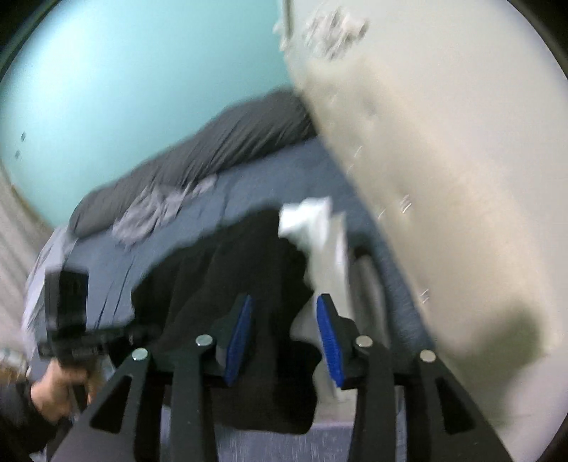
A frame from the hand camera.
- the crumpled grey garment at pixel (156, 210) depth (from camera): 33.2 in
- camera proximity point (349, 135) vs point (387, 320): Point (387, 320)
- point (387, 356) → the crumpled grey garment at pixel (156, 210) length: 39.9 in
- depth reading for point (429, 205): 7.5 in
- point (190, 144) camera distance: 33.8 in
- true distance point (154, 262) to point (349, 135): 27.9 in
- more remote of point (358, 355) and point (154, 262): Point (154, 262)
- depth reading for point (387, 356): 2.8 in
